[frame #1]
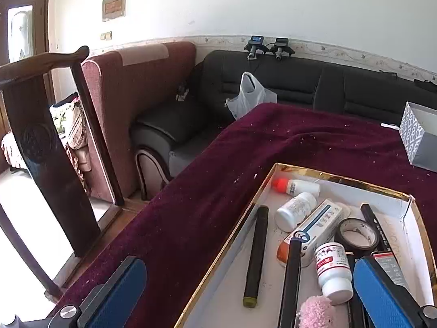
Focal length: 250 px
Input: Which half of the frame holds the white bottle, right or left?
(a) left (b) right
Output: (b)
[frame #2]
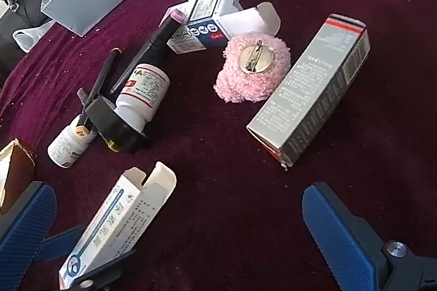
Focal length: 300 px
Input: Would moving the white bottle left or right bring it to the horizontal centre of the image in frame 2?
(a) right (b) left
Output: (a)
